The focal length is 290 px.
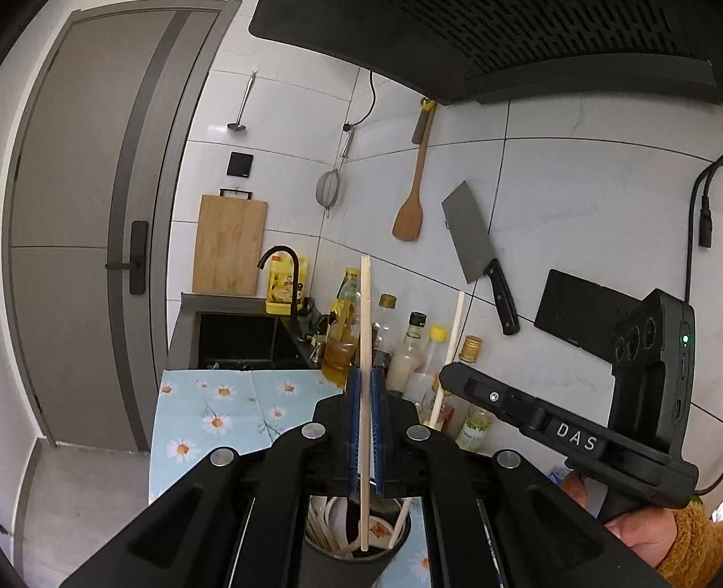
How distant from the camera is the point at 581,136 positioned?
298 millimetres

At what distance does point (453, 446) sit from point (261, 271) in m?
1.112

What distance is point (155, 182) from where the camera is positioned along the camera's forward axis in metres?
0.808

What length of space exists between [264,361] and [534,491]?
1144 millimetres

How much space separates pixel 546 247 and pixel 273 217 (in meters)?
0.950

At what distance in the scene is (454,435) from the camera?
434mm

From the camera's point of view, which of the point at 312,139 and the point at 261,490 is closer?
the point at 261,490

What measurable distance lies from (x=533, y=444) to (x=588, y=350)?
171 mm

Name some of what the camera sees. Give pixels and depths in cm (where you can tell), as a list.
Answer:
- cleaver (474, 251): 48.3 cm
- black utensil holder (347, 568)
- black sink (243, 341): 103.5 cm
- wooden chopstick (365, 318)

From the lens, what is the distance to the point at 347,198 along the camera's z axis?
38.06 inches

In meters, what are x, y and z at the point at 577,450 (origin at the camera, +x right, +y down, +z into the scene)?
(0.087, 0.063, 0.081)

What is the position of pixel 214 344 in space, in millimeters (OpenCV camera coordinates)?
(-547, 183, 971)

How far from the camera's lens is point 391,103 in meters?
0.762

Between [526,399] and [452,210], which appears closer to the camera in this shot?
[526,399]

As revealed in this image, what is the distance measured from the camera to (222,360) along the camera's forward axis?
995 millimetres

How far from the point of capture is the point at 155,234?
0.865m

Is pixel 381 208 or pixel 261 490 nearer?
pixel 261 490

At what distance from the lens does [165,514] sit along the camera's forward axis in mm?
40
